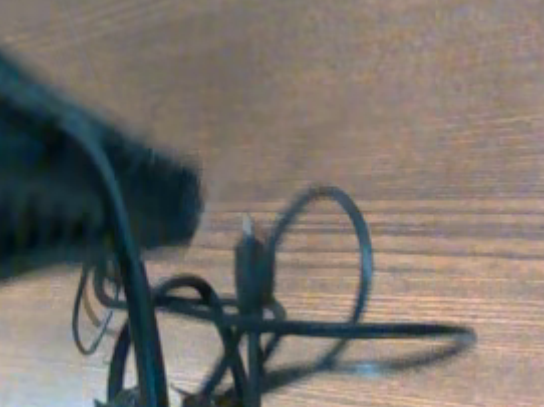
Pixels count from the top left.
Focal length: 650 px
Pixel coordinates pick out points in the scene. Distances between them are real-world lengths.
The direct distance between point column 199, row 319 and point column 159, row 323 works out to 0.030 m.
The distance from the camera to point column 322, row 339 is 0.356 m.
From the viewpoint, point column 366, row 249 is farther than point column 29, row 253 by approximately 0.217 m.
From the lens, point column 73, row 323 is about 0.436 m away.
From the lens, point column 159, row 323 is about 0.404 m away.
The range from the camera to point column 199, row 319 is 0.391 m.
